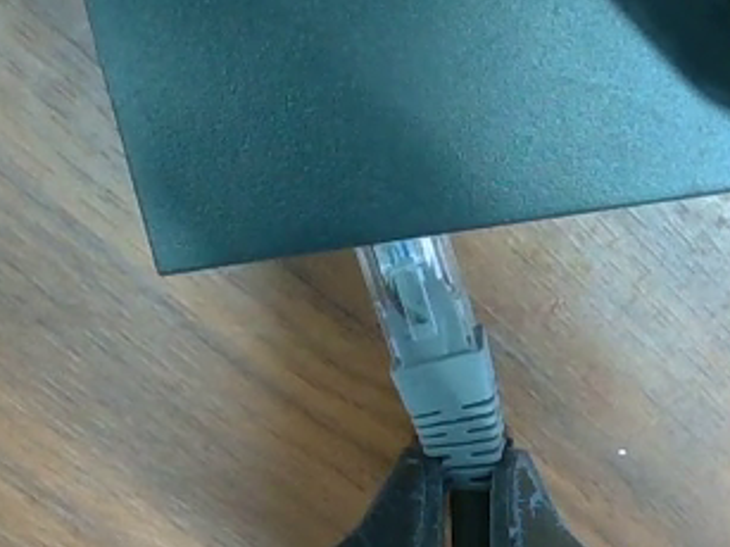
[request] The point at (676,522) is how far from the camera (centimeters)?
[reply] 15.3
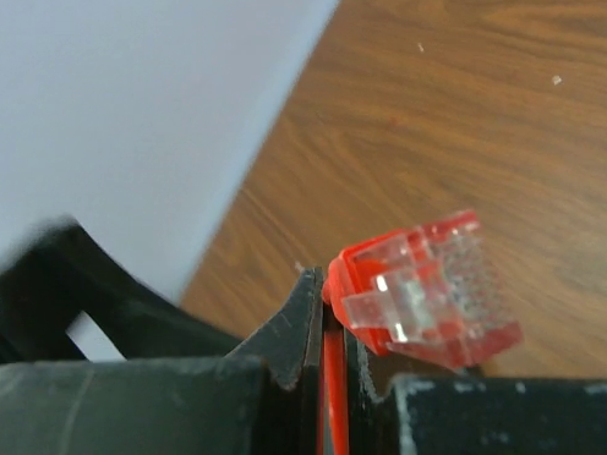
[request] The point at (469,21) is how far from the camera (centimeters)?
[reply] 46.5
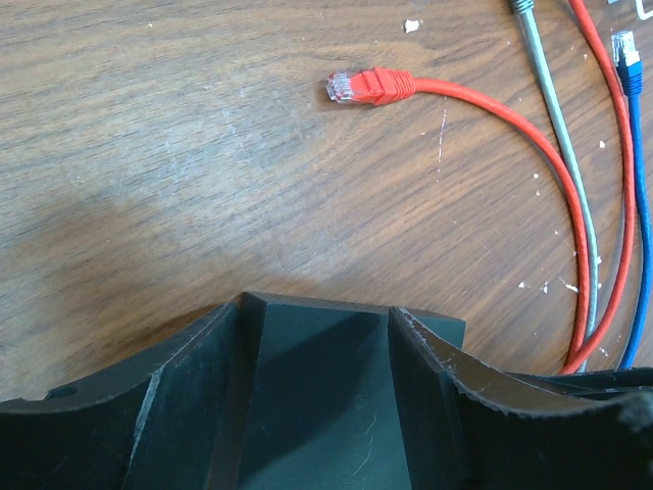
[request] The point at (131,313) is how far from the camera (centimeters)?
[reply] 13.4
